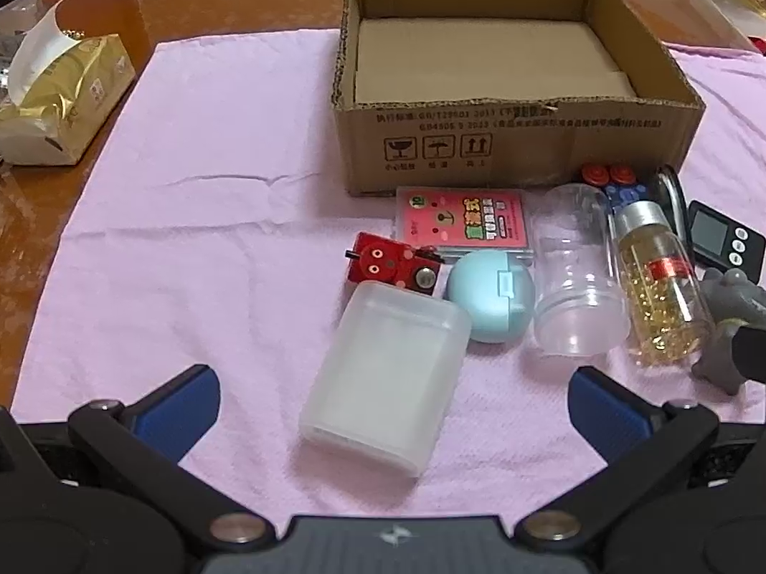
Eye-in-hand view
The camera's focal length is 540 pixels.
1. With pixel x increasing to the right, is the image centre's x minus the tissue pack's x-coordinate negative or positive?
positive
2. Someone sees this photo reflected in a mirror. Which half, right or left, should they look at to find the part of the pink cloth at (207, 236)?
right
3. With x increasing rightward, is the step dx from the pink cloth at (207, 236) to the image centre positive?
yes
